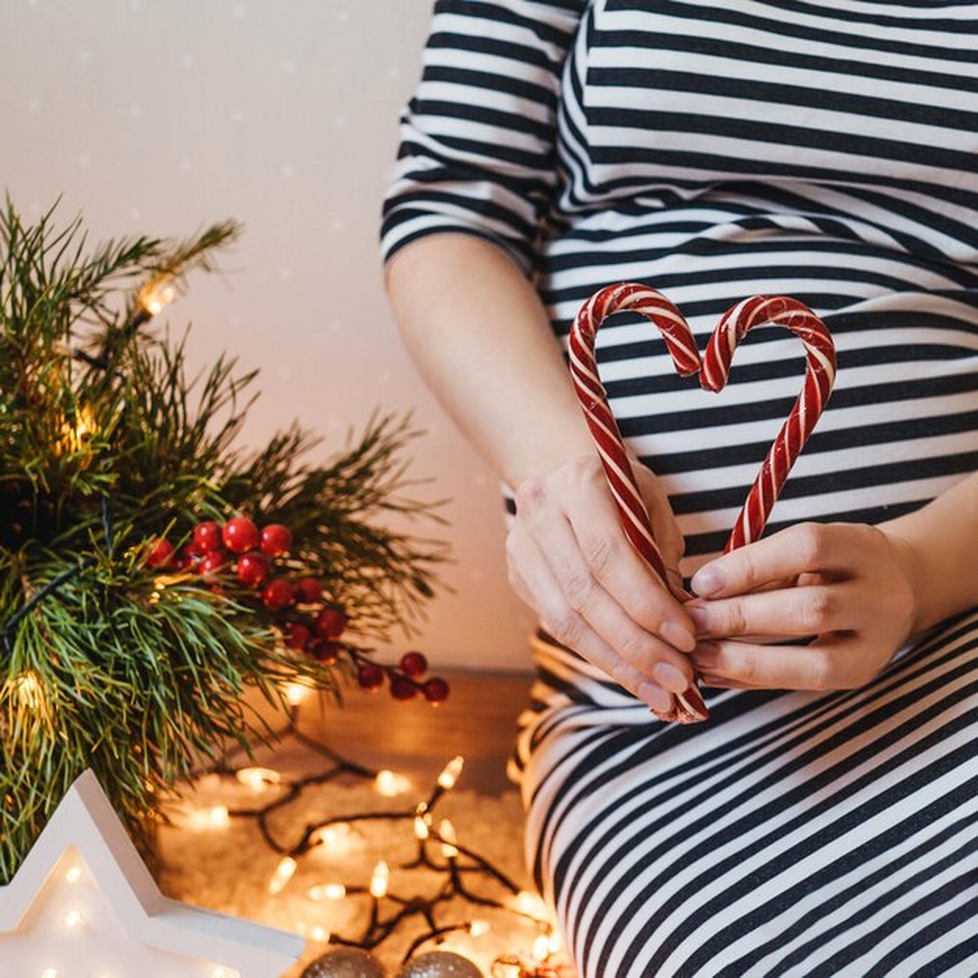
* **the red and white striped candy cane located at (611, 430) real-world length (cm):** 14.9
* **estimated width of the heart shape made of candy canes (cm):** 8.1
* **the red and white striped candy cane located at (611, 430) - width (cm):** 4.3
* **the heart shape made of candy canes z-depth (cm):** 56.3
